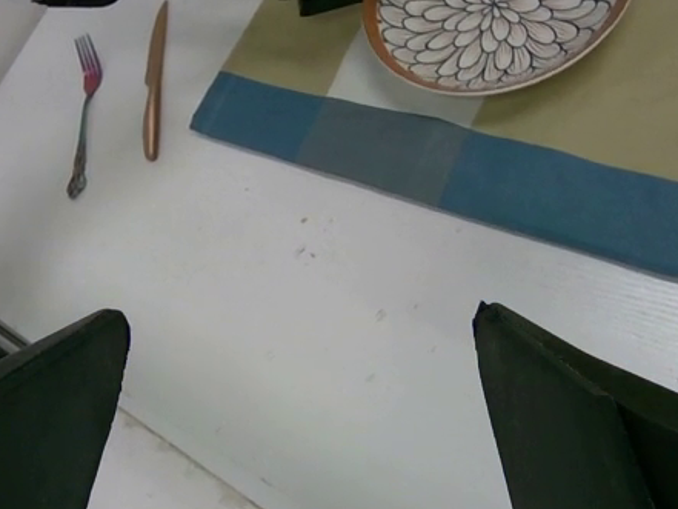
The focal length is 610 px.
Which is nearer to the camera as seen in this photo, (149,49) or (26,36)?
(149,49)

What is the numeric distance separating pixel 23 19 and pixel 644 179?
30.53 inches

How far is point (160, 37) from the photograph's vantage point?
0.659m

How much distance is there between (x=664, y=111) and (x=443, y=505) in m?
0.295

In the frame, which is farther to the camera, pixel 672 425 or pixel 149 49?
pixel 149 49

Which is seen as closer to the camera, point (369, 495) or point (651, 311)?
point (651, 311)

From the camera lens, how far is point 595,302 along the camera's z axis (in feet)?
1.266

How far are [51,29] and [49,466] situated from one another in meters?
0.803

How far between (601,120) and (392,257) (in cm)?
17.4

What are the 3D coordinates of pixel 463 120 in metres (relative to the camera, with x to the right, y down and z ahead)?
(0.095, -0.102, 0.464)

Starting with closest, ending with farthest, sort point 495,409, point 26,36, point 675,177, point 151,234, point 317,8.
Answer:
point 495,409 < point 675,177 < point 317,8 < point 151,234 < point 26,36

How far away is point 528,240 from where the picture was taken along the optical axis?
41.7 cm

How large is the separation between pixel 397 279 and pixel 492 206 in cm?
8.5

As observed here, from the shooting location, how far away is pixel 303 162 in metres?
0.515

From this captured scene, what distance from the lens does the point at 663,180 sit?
39.2cm

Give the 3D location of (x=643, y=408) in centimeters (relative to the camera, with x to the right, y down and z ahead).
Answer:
(4.1, 2.1, 8.3)

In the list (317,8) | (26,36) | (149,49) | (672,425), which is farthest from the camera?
(26,36)

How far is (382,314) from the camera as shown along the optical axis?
44.3 centimetres

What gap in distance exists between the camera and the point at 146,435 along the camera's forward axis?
1.597ft

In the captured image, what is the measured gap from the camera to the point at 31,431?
0.100 m

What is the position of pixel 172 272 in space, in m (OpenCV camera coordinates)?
(-0.148, 0.016, 0.536)

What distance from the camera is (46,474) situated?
0.345 ft

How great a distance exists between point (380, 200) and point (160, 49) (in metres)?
0.340
